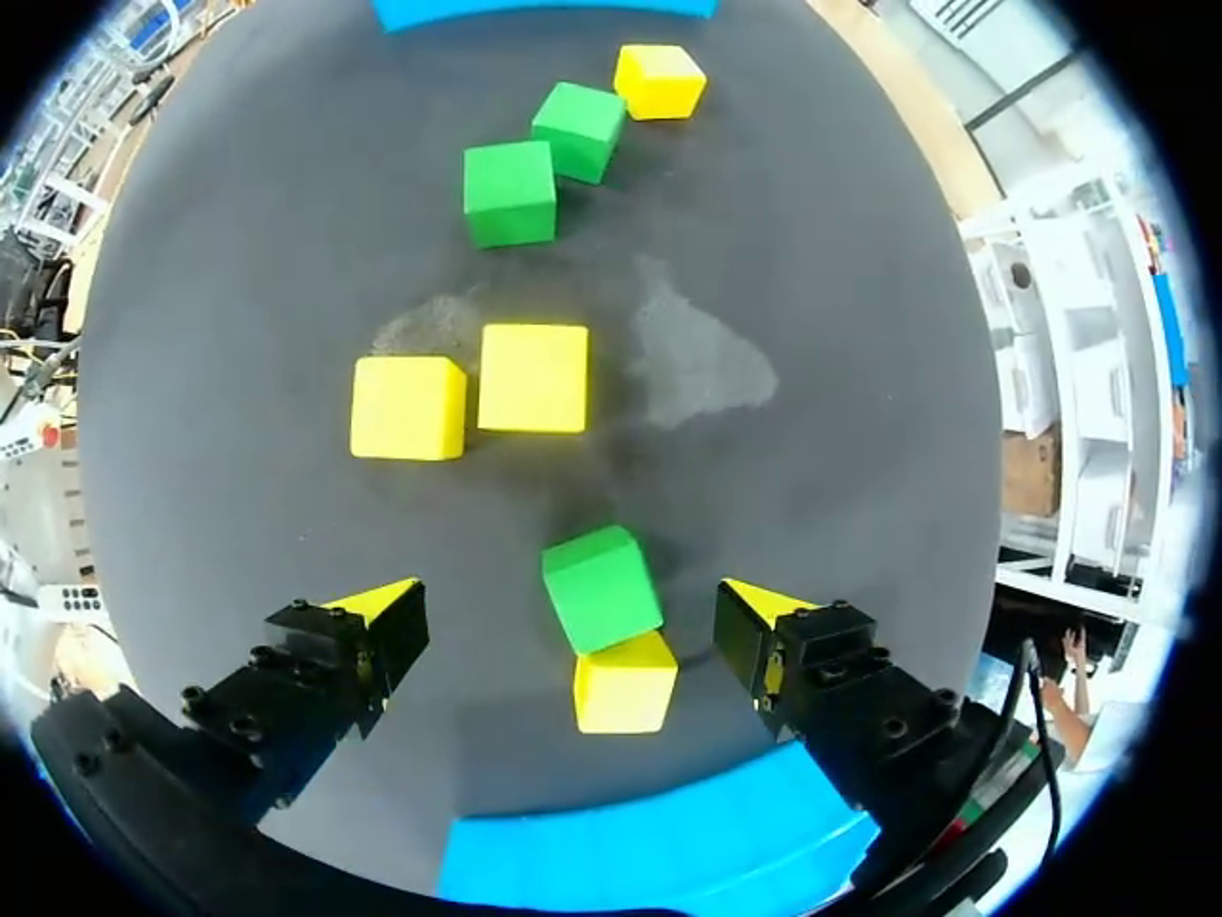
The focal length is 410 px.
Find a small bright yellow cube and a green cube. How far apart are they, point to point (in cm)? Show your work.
Small bright yellow cube: pixel (531, 363), depth ~ 10.7 cm
Green cube: pixel (579, 119), depth ~ 11.0 cm
Offset in the image plane ~ 9.6 cm
Depth offset = 11.0 - 10.7 = 0.3 cm
Straight-line distance = sqrt(offset in the image plane**2 + depth offset**2) = sqrt(9.6**2 + 0.3**2) = 9.6 cm
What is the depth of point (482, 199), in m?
0.109
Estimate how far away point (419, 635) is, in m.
0.093
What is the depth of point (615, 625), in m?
0.108
